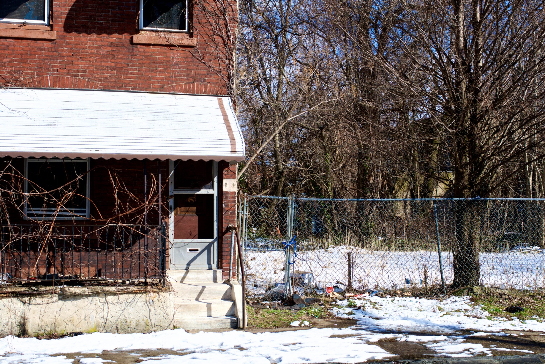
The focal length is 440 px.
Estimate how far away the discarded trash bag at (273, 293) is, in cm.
772.7
